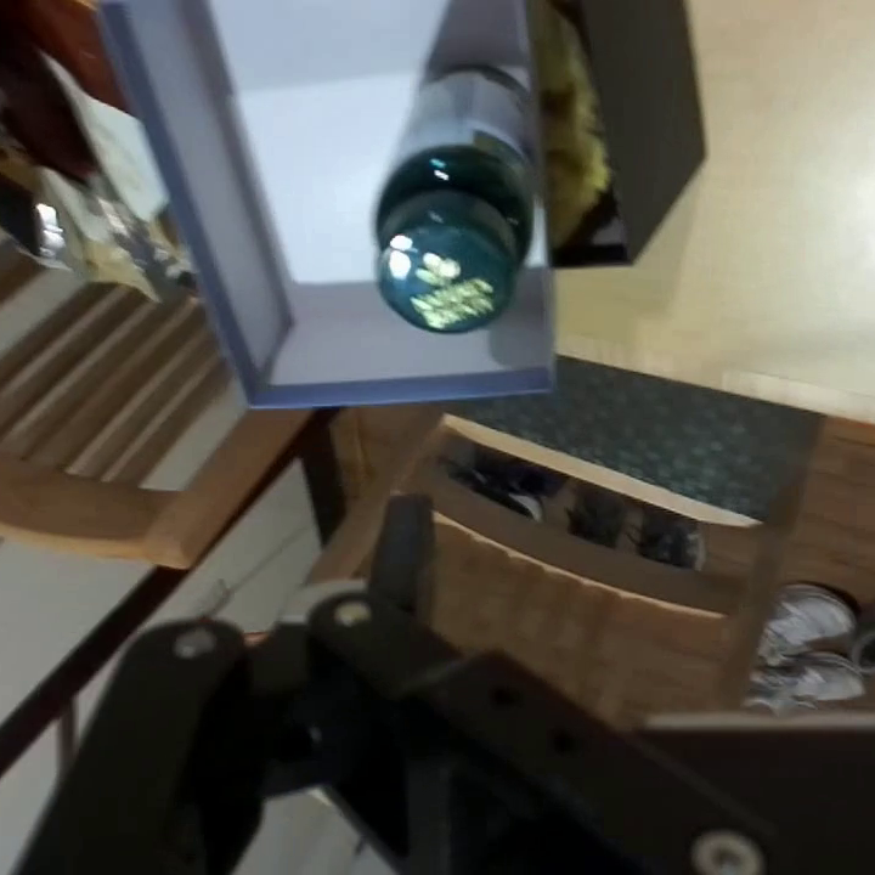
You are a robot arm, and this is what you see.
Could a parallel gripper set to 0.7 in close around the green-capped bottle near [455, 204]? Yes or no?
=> No
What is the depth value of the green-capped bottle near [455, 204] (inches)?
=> Approximately 9.5 in
